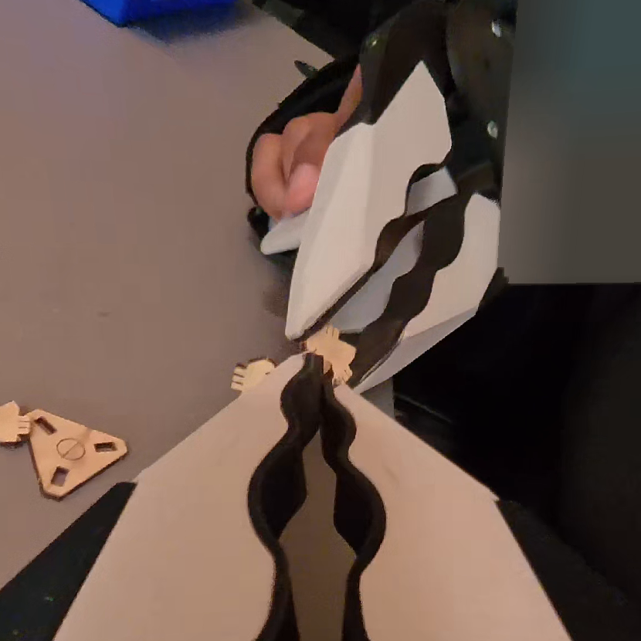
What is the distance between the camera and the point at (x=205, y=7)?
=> 506 millimetres.
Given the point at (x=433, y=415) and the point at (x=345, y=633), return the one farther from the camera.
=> The point at (x=433, y=415).
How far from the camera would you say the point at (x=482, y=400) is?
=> 349 millimetres.
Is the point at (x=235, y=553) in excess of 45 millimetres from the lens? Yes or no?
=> Yes.
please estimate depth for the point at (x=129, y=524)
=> 85 millimetres.
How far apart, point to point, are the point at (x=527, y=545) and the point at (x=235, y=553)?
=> 40 millimetres.
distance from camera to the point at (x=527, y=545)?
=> 81 millimetres.
